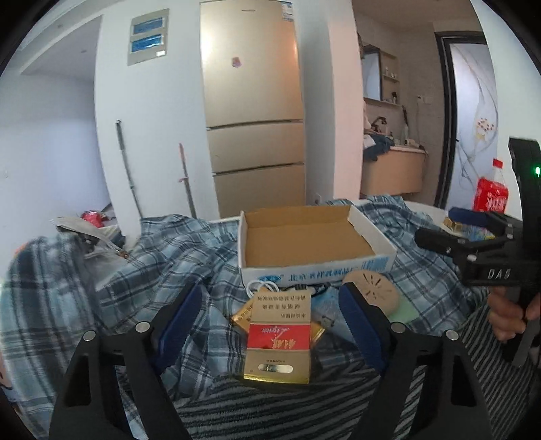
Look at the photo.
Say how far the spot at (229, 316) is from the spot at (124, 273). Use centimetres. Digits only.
16.0
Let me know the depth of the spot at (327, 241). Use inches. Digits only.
15.1
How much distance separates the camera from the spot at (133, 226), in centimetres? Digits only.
151.1
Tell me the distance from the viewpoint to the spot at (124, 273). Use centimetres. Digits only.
23.4
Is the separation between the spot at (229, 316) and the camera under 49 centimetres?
Yes.
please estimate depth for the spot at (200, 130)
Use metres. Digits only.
1.311
